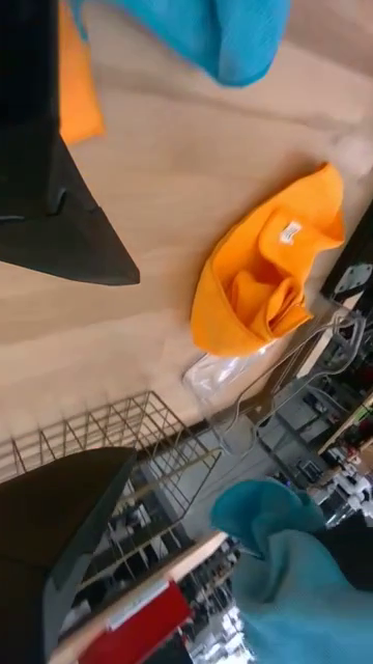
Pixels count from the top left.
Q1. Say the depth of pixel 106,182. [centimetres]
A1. Somewhere near 23.2 cm.

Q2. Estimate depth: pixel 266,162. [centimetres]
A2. It's 30.3 cm away.

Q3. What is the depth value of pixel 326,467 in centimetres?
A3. Estimated at 347.3 cm.

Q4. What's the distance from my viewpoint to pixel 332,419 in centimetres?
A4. Maybe 388.8 cm.

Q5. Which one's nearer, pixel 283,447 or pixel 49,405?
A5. I'd say pixel 49,405.

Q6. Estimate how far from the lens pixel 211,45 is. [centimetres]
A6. Close to 19.0 cm.

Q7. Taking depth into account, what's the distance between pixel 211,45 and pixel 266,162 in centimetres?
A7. ~12.8 cm

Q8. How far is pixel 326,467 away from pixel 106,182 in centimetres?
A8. About 387.7 cm apart.

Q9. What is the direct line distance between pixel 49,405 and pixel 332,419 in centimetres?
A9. Somewhere around 409.2 cm.

